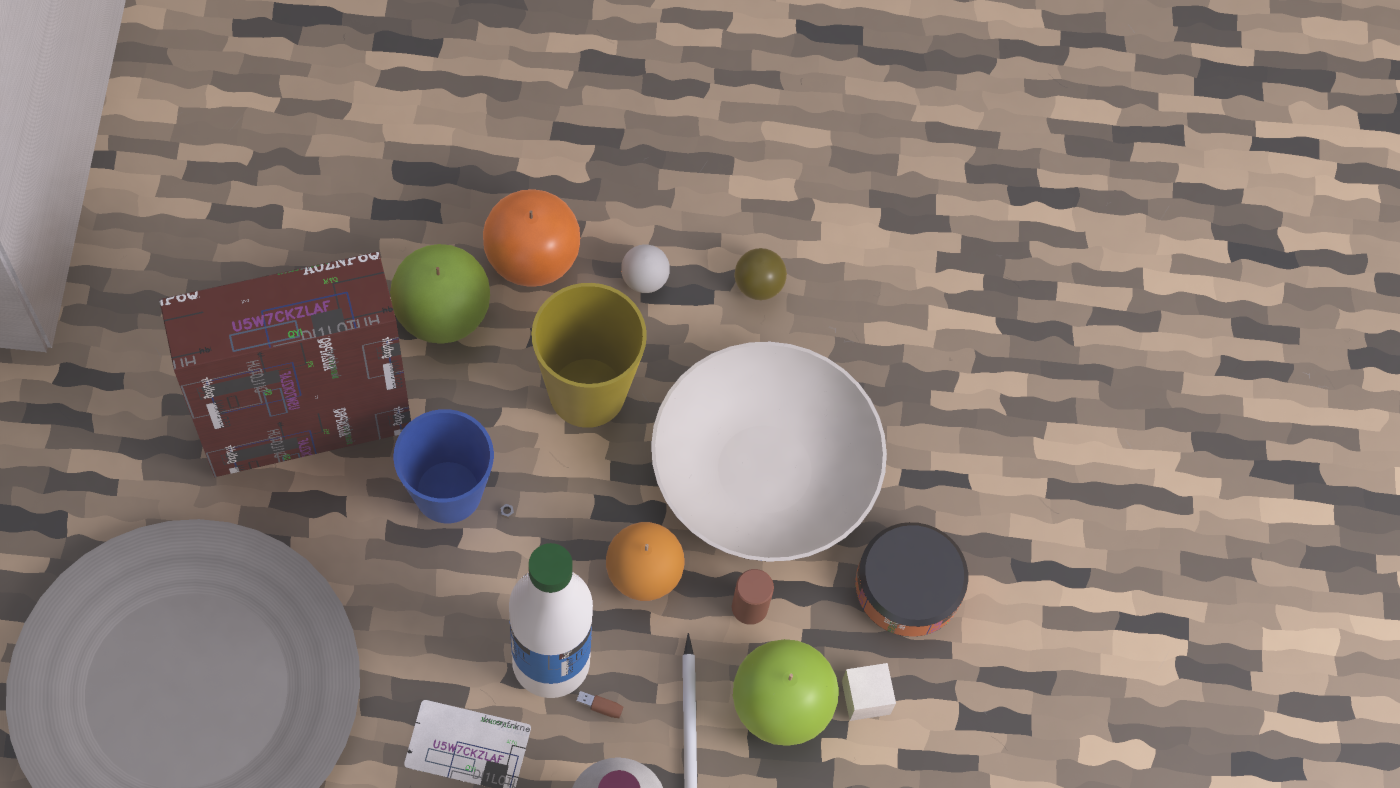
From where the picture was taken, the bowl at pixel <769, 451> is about 1.88 m away.
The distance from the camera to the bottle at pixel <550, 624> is 1.65 m.
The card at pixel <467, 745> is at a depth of 1.78 m.
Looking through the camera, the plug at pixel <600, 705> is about 1.78 m away.
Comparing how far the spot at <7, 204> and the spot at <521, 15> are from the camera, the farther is the spot at <521, 15>.
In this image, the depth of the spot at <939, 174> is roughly 1.99 m.
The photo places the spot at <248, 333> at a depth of 1.66 m.
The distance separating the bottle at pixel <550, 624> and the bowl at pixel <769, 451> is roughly 0.30 m.
